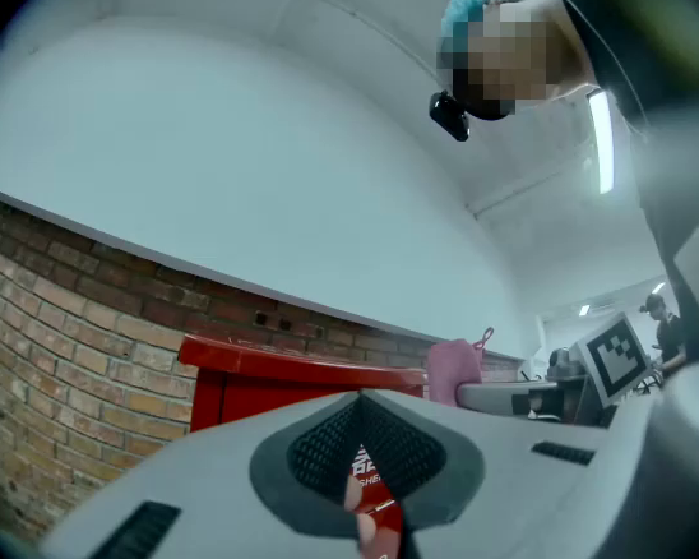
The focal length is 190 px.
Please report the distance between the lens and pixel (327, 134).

Approx. 29.6 inches

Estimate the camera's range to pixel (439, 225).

Approx. 45.2 inches

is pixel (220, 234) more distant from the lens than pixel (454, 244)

No

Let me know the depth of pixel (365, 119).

Approx. 40.3 inches

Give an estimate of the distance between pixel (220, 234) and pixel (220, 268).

Approx. 3.3 inches

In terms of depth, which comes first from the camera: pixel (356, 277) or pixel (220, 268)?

Pixel (220, 268)

